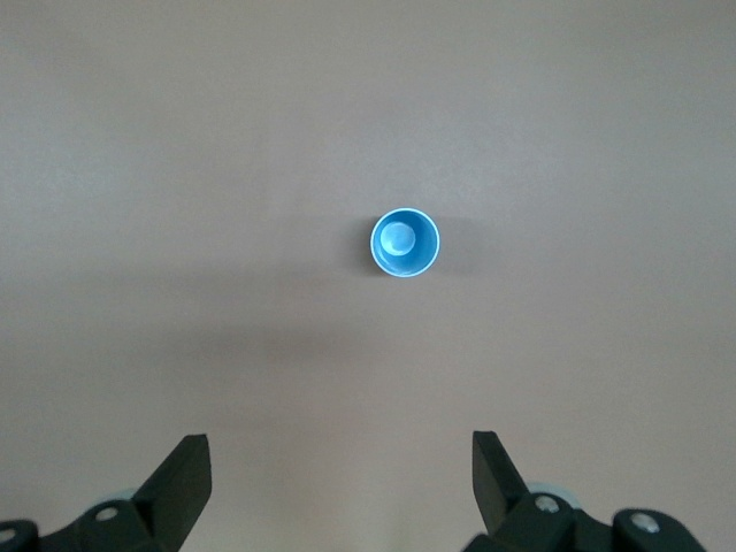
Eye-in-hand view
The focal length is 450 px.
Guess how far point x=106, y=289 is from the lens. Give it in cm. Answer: 61.8
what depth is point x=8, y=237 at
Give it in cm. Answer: 60.6
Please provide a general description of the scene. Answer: A single blue cup stands upright on a plain, pale greyish surface and is seen from above. Two dark gripper fingers extend into view from the lower left and lower right. The rest of the surface appears empty, apart from soft shadows and reflections.
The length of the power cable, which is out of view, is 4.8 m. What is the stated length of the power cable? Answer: 4.8 m
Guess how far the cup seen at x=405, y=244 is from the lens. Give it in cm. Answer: 60.1
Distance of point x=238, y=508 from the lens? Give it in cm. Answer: 66.8
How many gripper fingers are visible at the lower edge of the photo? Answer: Two gripper fingers
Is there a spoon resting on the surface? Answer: No, there is no spoon visible on the surface.
